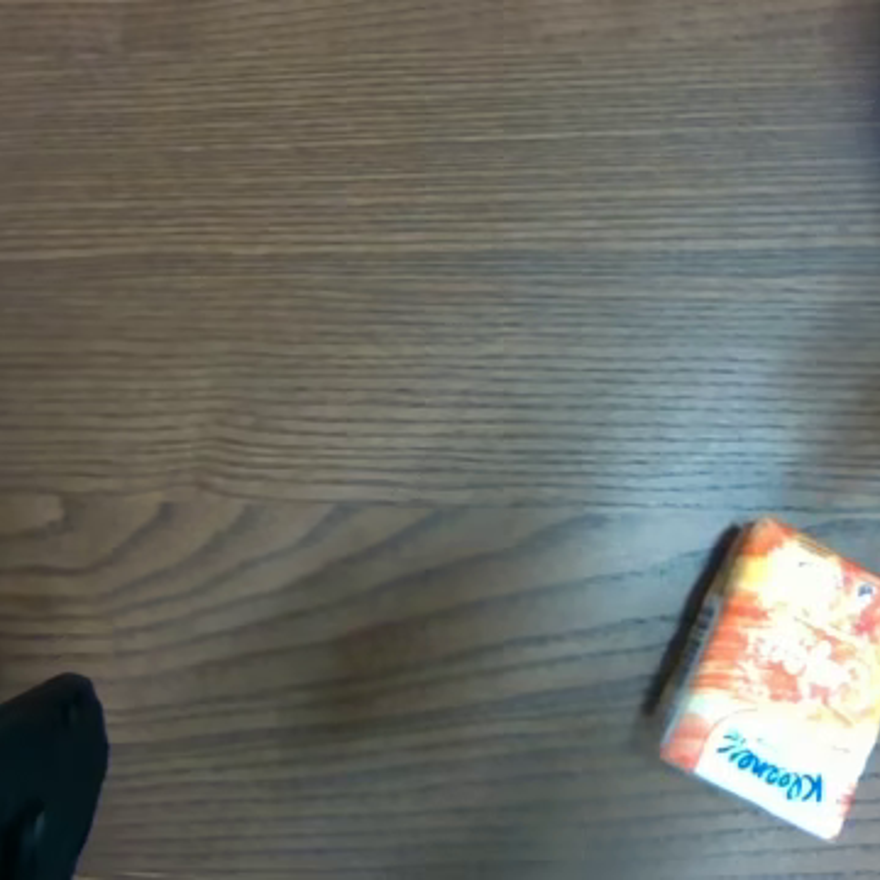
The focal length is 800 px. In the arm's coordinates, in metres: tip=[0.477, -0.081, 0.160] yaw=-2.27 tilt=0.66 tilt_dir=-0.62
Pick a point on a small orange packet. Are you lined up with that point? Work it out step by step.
Small orange packet: at (805, 631)
Where the gripper would land if lowered straight down: (534, 649)
Error right in the image ~ 0.076 m
Error up in the image ~ 0.008 m
Image right, in the arm's axes = (cos(yaw), sin(yaw)) = (cos(-2.27), sin(-2.27)) = (-0.644, -0.765)
Image up, in the arm's axes = (-sin(yaw), cos(yaw)) = (0.765, -0.644)
Move = error right * image right + error up * image up = 0.076 * (-0.644, -0.765) + 0.008 * (0.765, -0.644) = (-0.043, -0.063) m
Target = tip + move = (0.477, -0.081) + (-0.043, -0.063) = (0.434, -0.144) m
Length of the move = sqrt((-0.043)**2 + (-0.063)**2) = 0.076 m
Lined up (within 0.02 m)? 0.076 >= 0.02, so no
